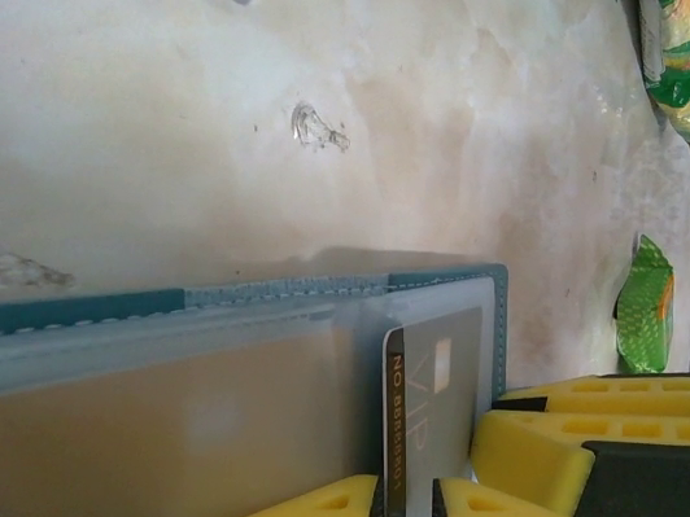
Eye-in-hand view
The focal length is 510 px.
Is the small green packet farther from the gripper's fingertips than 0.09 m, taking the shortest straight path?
yep

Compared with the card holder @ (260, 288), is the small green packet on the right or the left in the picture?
right

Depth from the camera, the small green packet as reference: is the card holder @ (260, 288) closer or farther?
closer

